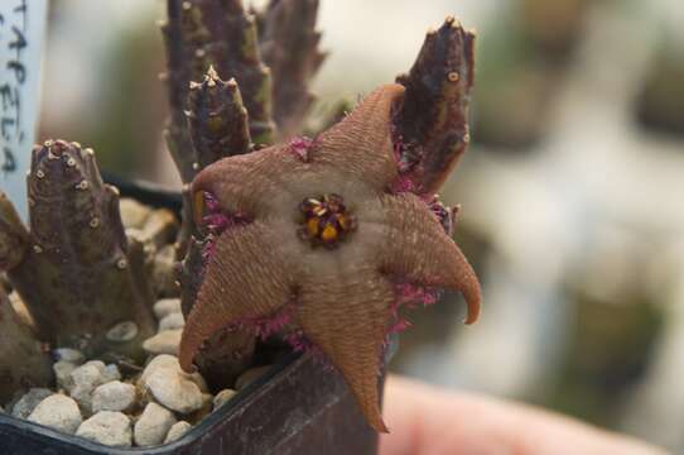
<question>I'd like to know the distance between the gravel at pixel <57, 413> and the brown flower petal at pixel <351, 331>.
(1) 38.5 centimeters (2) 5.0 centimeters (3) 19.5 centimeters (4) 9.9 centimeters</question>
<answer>2</answer>
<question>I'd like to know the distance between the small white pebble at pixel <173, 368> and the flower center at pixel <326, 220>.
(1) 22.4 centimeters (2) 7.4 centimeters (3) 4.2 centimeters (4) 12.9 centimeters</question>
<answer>3</answer>
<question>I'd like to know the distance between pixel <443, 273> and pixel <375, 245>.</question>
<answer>1.0 centimeters</answer>
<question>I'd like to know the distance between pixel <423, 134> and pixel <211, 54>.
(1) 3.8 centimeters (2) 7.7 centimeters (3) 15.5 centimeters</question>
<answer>1</answer>
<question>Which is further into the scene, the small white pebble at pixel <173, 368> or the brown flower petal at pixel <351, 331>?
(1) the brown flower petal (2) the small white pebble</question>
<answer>2</answer>
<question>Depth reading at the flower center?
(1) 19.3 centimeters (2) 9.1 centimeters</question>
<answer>1</answer>
